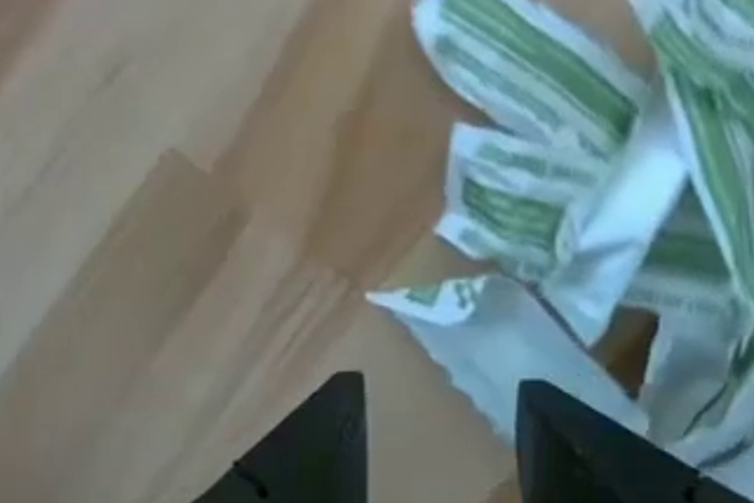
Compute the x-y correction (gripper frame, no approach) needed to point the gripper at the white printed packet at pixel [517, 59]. 0.012 meters right, 0.046 meters up.
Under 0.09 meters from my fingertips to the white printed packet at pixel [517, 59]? Yep.
